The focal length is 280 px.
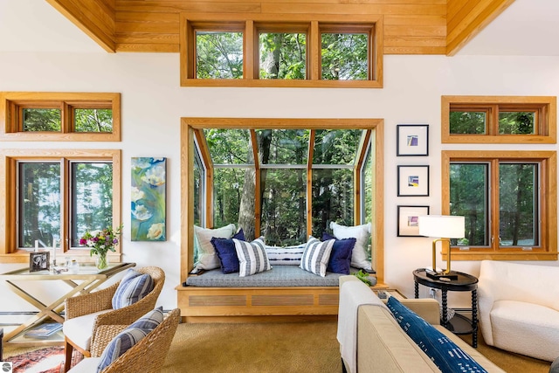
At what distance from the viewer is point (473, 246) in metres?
3.29

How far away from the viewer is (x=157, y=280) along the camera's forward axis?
2.41 m

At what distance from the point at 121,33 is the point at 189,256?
8.61ft

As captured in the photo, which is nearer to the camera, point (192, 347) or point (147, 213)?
point (192, 347)

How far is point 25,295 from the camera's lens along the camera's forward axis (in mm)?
2662

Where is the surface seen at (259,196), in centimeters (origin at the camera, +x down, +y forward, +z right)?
(14, 414, -29)

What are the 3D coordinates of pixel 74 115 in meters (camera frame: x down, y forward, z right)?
(-0.83, 3.27, -2.40)

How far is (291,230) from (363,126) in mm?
1802

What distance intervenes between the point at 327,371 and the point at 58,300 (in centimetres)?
256

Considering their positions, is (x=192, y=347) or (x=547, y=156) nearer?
(x=192, y=347)

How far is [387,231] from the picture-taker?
3184mm

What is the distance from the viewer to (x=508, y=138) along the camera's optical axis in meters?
3.16

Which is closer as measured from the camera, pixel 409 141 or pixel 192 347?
pixel 192 347

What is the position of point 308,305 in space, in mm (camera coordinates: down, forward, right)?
(1271, 2980, 313)

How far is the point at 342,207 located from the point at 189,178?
87.1 inches

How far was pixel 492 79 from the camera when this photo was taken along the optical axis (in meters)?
3.19

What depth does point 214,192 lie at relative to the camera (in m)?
4.14

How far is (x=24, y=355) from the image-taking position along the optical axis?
96.5 inches

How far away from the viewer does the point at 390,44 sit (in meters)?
3.18

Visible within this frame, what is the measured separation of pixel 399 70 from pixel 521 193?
80.8 inches

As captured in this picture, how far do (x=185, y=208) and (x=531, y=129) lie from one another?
13.7 feet
